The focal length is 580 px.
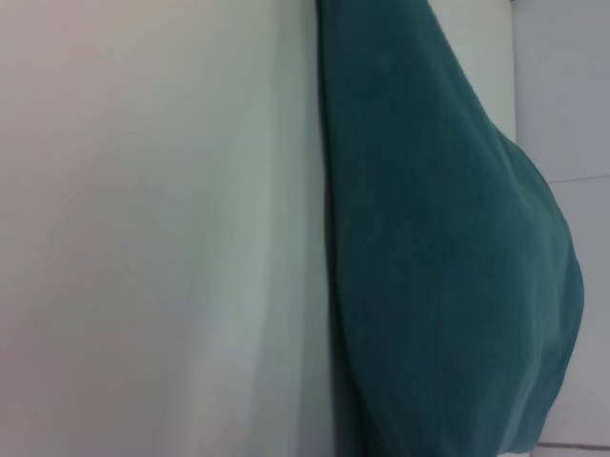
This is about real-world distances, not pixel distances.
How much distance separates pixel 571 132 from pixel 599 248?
199 millimetres

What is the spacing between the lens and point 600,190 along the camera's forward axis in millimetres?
832

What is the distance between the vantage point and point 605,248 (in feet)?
2.604

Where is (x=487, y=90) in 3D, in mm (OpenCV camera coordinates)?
(213, -161, 661)

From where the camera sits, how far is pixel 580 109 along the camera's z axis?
0.901 metres

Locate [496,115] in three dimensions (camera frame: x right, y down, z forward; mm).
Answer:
(242, -144, 718)

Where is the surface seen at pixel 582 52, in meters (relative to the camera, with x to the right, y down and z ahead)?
(0.455, -0.289, 0.939)

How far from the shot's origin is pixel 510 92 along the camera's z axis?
34.96 inches

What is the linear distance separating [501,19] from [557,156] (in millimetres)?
220

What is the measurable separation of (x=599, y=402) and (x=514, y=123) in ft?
1.404

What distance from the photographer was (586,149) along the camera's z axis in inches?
34.25

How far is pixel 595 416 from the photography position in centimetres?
70.8

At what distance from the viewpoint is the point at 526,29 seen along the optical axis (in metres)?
1.007

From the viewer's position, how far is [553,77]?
947 mm

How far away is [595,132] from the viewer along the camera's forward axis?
34.43 inches

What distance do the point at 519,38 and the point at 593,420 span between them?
2.092 feet
